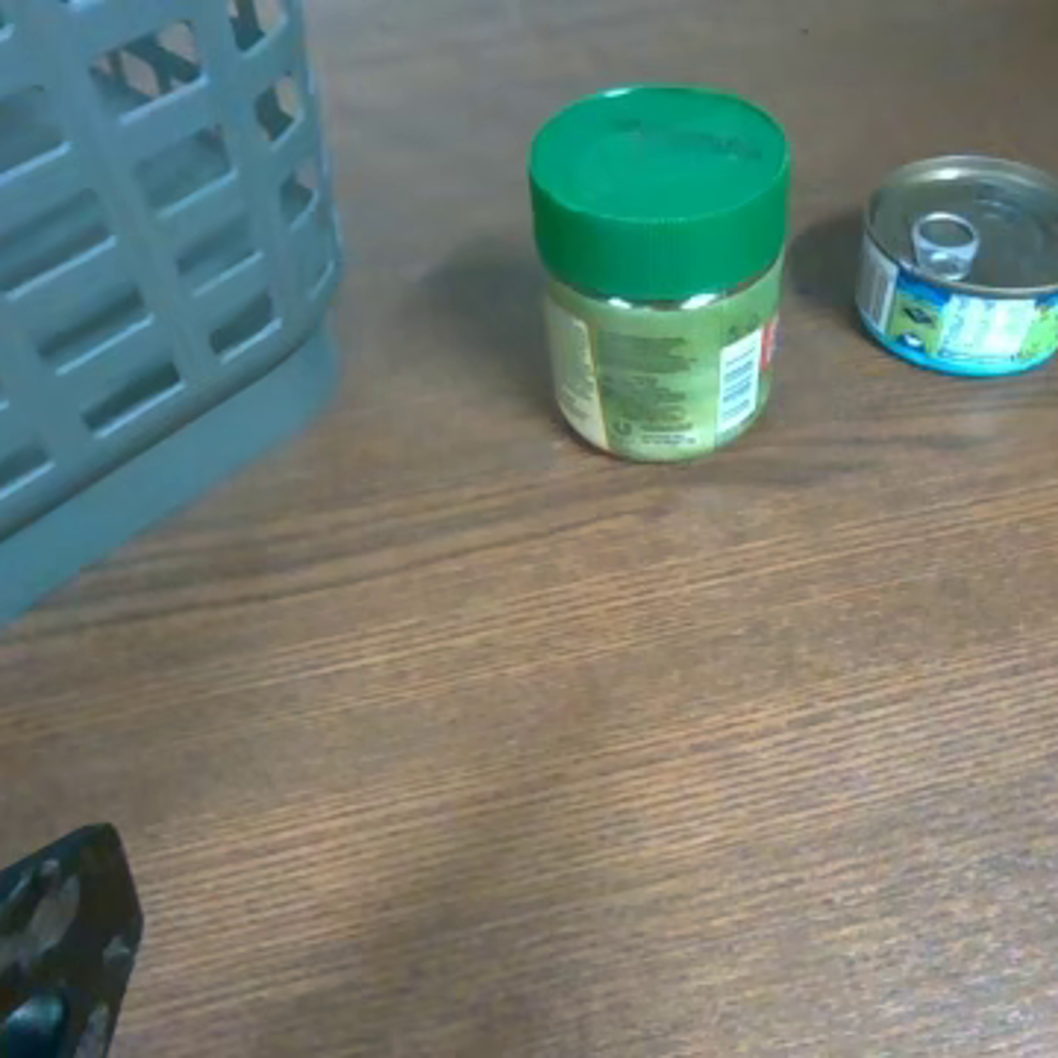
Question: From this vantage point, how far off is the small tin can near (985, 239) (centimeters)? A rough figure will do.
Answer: 30 cm

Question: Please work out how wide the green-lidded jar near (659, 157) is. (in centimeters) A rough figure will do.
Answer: 6 cm

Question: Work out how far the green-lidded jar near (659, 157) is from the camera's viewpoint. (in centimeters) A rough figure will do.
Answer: 24 cm

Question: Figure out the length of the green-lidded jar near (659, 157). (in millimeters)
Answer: 101 mm

